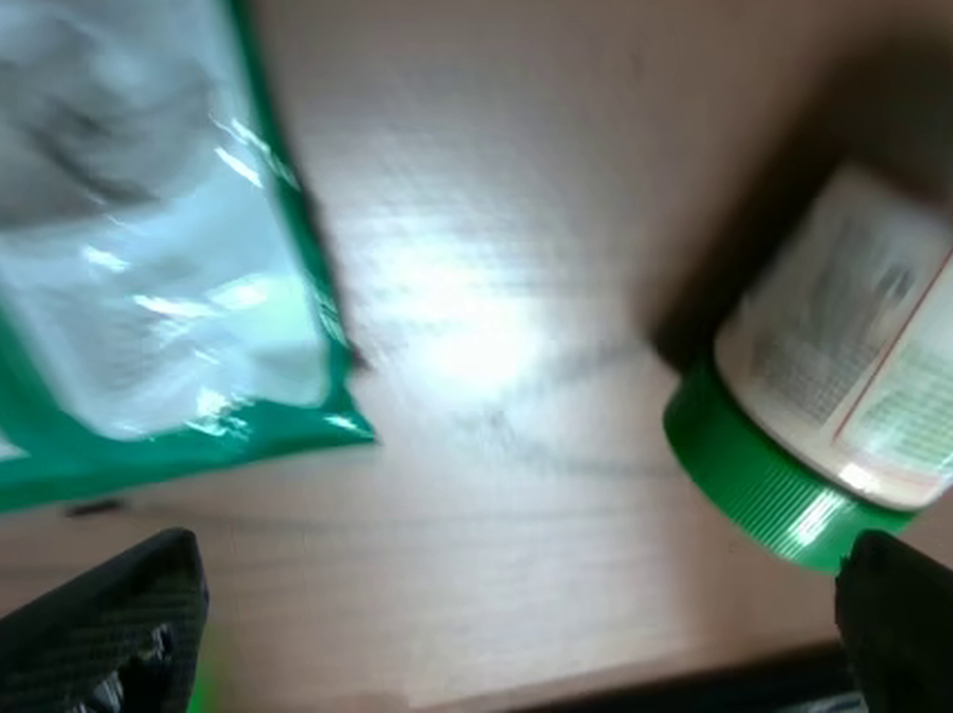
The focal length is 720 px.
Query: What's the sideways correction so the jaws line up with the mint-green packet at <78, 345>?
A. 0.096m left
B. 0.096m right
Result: A. 0.096m left
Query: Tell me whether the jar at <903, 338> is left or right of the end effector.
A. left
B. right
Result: B. right
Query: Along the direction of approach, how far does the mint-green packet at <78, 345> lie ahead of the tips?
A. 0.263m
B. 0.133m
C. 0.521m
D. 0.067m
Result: D. 0.067m
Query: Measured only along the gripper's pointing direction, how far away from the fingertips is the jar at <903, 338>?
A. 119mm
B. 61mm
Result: B. 61mm
